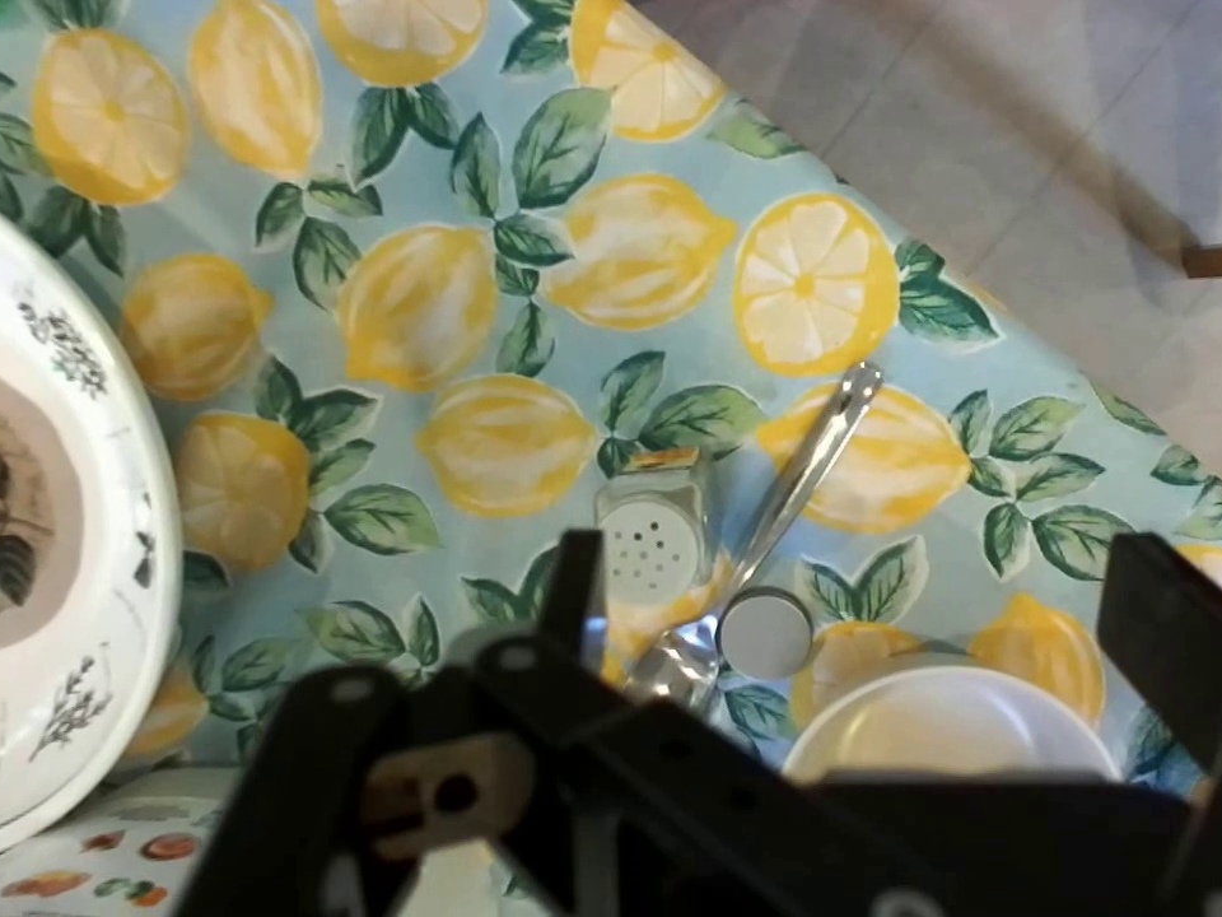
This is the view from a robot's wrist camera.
Input: would the small round grey disc at column 763, row 638 be more than 8.5 cm across
Yes or no?
Output: No
Input: Depth of the small round grey disc at column 763, row 638 from the viewer?
Output: Approx. 43.3 cm
Input: Estimate the distance that separates the metal spoon at column 677, row 666 and the floral bowl at column 22, row 530.
Output: Approx. 32.8 cm
Input: Estimate the camera's range to the metal spoon.
Output: Approx. 42.9 cm
